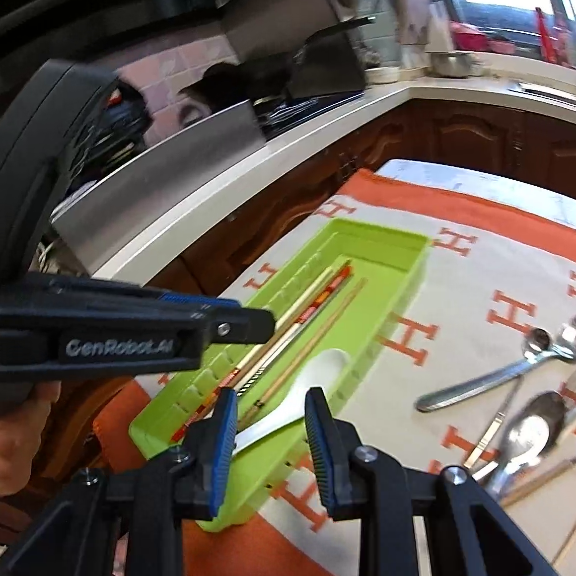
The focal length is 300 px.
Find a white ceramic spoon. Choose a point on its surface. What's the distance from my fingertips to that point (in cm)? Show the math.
Where the fingertips would meet: pixel (272, 400), depth ≈ 12.9 cm
White ceramic spoon: pixel (323, 370), depth ≈ 24.1 cm
Forward = object depth − fingertip depth = 24.1 − 12.9 = 11.2 cm
Right of the fingertips ≈ 4.1 cm
Down from the fingertips ≈ 0.7 cm
Straight-line distance = √(forward² + right² + down²) = √(11.2² + 4.1² + 0.7²) = 11.9 cm
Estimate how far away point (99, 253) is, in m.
0.342
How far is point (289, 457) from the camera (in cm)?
18.4
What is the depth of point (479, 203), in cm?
32.9
